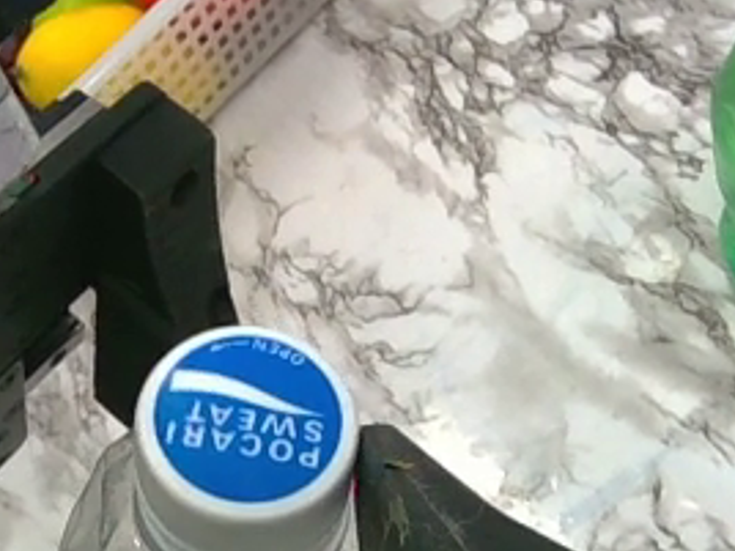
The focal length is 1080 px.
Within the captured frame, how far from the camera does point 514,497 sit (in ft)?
1.400

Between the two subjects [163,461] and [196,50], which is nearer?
[163,461]

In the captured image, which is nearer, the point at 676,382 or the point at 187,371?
the point at 187,371

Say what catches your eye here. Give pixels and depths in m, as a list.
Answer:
- cap (242, 423): 0.137 m

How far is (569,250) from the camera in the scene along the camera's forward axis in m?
0.482

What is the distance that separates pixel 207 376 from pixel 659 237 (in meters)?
0.362

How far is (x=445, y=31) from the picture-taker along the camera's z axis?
1.894 ft

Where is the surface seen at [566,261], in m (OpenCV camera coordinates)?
(0.083, -0.005, 0.479)

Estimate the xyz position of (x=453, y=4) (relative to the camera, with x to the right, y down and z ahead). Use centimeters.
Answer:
(4.3, -14.3, 58.7)

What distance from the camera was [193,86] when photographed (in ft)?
1.826

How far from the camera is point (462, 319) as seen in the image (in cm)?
47.8

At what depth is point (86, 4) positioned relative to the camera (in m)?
0.566

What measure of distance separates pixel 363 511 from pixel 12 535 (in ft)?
1.292

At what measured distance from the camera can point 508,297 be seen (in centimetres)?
47.7

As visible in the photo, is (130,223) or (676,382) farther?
(676,382)

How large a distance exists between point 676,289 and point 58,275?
1.026ft

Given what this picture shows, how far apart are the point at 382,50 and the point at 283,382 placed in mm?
463

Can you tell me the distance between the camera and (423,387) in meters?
0.465
